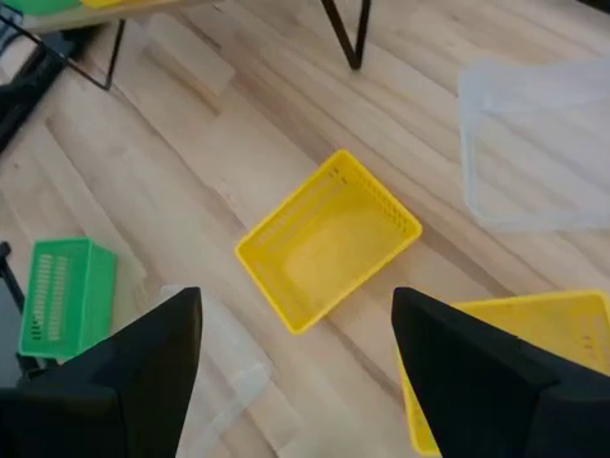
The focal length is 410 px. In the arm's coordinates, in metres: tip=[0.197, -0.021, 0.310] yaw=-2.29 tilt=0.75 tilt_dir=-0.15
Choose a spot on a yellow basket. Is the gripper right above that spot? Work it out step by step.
Yellow basket: at (567, 333)
Going straight down, the gripper lands at: (426, 328)
Gap right in the image ≈ 0.110 m
Gap up in the image ≈ -0.005 m
Image right, in the arm's axes = (cos(yaw), sin(yaw)) = (cos(-2.29), sin(-2.29)) = (-0.659, -0.752)
Image up, in the arm's axes = (-sin(yaw), cos(yaw)) = (0.752, -0.659)
Move = gap right × image right + gap up × image up = 0.110 × (-0.659, -0.752) + (-0.005) × (0.752, -0.659) = (-0.076, -0.079) m
New position = tip + move = (0.197, -0.021) + (-0.076, -0.079) = (0.121, -0.100) m
Length of the move = √((-0.076)² + (-0.079)²) = 0.110 m
Lined up (within 0.02 m)? 0.110 ≥ 0.02, so no
